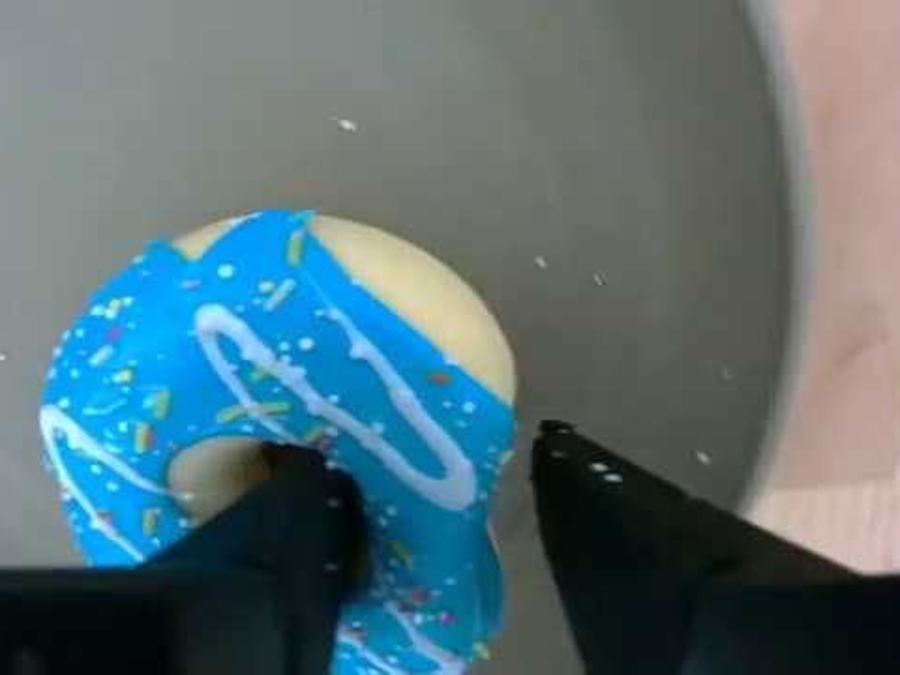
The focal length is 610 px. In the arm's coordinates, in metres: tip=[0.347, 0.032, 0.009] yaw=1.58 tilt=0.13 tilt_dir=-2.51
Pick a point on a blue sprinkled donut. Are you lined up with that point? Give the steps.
Blue sprinkled donut: pixel (282, 405)
Spot straight below the gripper: (442, 443)
Offset right in the picture ~ -0.023 m
Offset up in the picture ~ 0.016 m
Picture right, in the arm's axes = (cos(yaw), sin(yaw)) = (cos(1.58), sin(1.58)) = (-0.009, 1.000)
Picture up, in the arm's axes = (-sin(yaw), cos(yaw)) = (-1.000, -0.009)
Move = offset right * picture right + offset up * picture up = -0.023 * (-0.009, 1.000) + 0.016 * (-1.000, -0.009) = (-0.016, -0.023) m
Goal = tip + move = (0.347, 0.032) + (-0.016, -0.023) = (0.331, 0.009) m
Distance to move = sqrt((-0.016)**2 + (-0.023)**2) = 0.028 m
Lined up (within 0.02 m)? 0.028 >= 0.02, so no
